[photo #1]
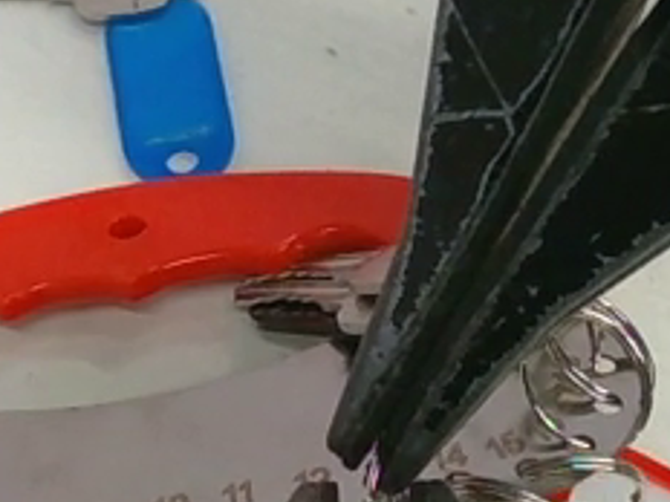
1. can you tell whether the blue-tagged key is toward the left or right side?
left
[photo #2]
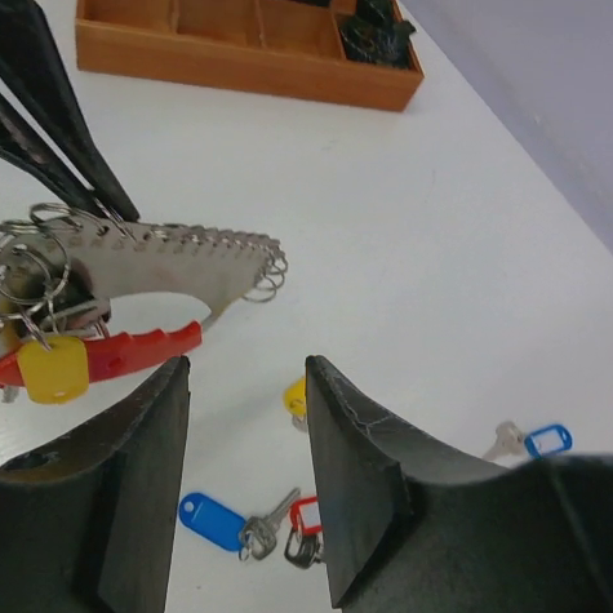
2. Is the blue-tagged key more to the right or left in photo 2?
left
